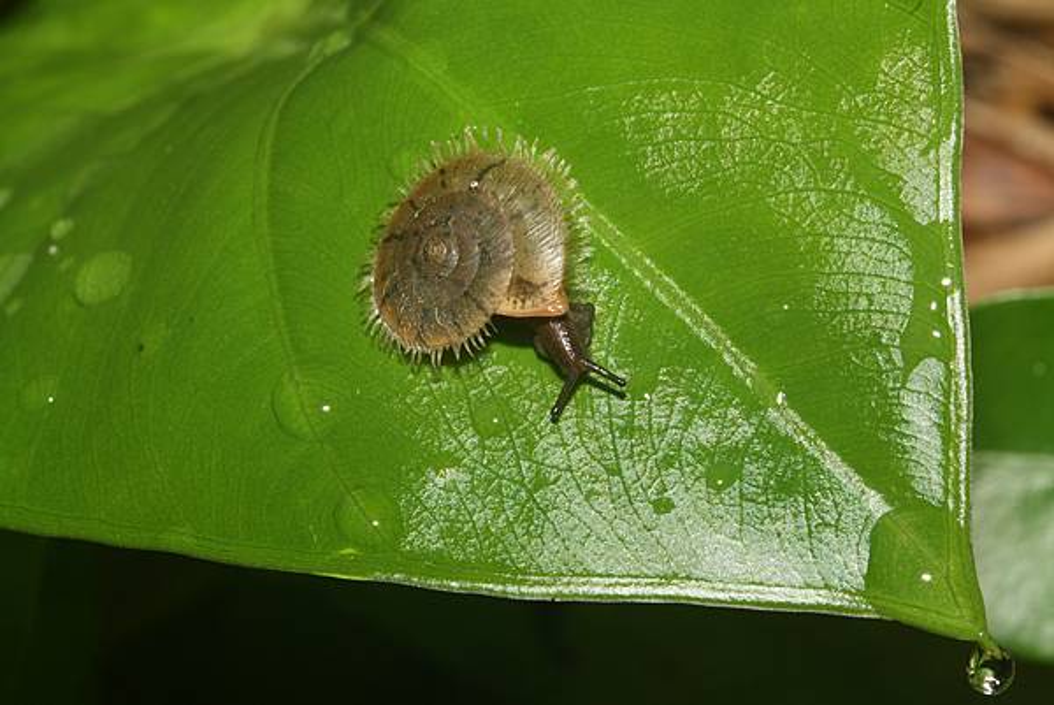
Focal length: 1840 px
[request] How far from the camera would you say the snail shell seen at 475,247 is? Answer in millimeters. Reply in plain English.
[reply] The depth of the snail shell seen at 475,247 is 114 millimeters.
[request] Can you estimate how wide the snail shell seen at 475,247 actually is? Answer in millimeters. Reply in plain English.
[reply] The snail shell seen at 475,247 is approximately 15 millimeters in width.
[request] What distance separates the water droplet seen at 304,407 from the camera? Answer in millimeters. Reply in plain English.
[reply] Looking through the camera, the water droplet seen at 304,407 is about 108 millimeters away.
